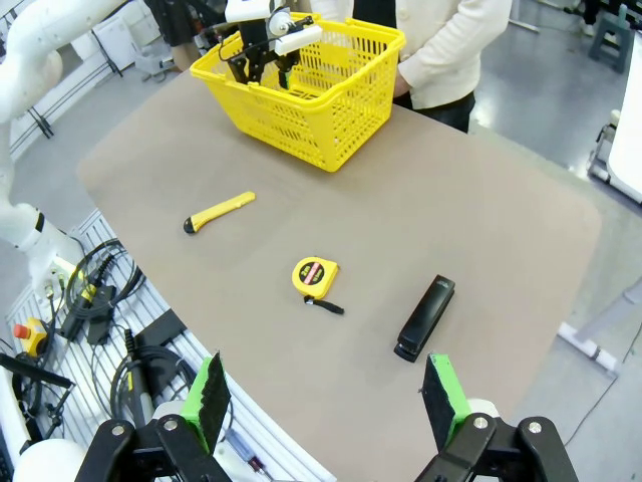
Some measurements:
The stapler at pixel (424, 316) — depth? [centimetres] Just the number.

44

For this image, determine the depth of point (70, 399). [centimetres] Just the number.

67

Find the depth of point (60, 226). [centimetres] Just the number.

221

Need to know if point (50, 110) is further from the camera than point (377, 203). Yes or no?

yes

